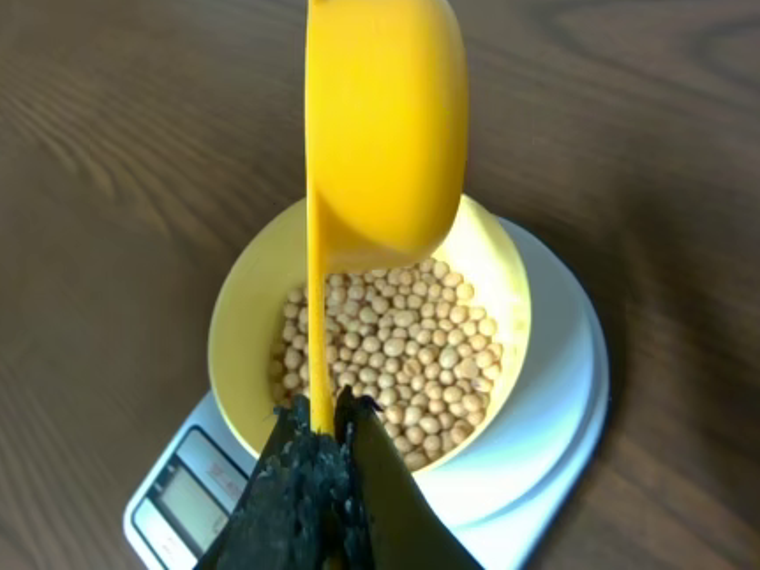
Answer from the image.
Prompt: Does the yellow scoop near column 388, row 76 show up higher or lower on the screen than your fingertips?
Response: Higher.

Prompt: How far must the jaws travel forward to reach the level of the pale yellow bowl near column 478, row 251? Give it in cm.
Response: About 11.9 cm.

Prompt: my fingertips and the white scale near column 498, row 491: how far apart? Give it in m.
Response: About 0.134 m.

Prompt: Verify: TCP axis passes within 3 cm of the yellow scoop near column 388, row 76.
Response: No.

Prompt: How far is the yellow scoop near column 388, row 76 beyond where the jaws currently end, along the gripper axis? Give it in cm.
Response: About 3.4 cm.

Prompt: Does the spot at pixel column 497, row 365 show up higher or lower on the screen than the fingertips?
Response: Higher.

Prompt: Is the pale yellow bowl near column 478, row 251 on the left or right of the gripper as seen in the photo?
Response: Right.

